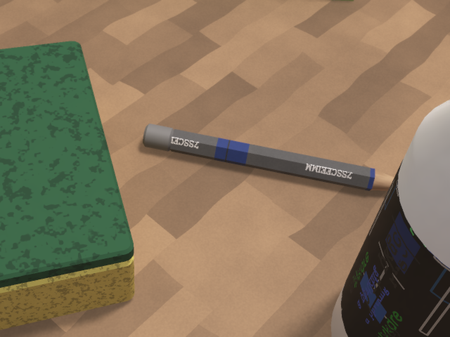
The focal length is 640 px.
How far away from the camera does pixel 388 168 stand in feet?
0.893

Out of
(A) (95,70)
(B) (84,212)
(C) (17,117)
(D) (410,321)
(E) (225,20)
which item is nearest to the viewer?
(D) (410,321)

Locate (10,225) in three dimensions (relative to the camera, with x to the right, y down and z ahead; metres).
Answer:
(-0.066, 0.017, 0.198)

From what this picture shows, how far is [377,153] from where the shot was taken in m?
0.277

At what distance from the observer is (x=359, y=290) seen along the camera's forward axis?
19.1 cm

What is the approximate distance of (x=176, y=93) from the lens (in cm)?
28.9

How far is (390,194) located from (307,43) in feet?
0.547

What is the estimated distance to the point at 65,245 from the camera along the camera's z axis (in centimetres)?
19.5

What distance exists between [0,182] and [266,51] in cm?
15.4

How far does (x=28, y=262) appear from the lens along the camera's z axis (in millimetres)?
190

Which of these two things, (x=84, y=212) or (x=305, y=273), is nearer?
(x=84, y=212)

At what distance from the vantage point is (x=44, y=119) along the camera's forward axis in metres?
0.227

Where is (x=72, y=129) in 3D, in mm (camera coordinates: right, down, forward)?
(-54, -14, 226)

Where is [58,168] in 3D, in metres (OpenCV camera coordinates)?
(-0.055, 0.000, 0.214)

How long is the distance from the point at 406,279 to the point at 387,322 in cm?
2.1

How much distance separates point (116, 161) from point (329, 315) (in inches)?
4.07

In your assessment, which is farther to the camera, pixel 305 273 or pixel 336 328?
pixel 305 273

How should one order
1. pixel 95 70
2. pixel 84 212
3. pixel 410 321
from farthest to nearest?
pixel 95 70 → pixel 84 212 → pixel 410 321

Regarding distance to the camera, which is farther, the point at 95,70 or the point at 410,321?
the point at 95,70

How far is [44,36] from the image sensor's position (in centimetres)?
30.6

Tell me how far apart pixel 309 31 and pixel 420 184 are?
0.194m

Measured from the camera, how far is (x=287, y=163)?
258mm

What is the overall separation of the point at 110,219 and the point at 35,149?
39mm
